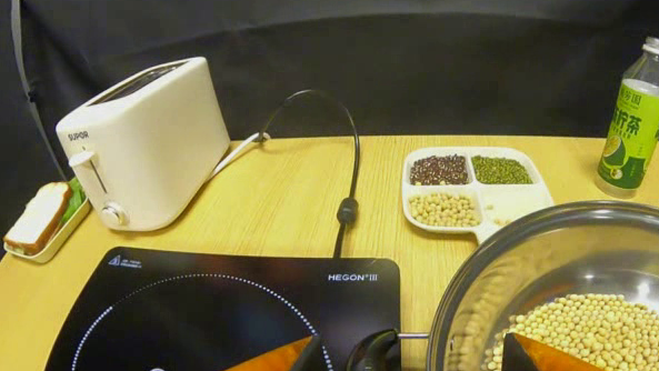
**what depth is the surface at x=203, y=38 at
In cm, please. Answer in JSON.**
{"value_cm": 52.9}

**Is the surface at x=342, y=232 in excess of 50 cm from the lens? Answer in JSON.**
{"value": false}

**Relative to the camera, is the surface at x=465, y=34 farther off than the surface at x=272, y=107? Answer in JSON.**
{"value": false}

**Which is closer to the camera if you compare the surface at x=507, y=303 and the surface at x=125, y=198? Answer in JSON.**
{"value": "surface at x=507, y=303"}

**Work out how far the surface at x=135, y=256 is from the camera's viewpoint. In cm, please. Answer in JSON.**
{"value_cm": 26.6}

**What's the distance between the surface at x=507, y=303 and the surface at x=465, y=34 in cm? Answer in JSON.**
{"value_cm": 45.3}

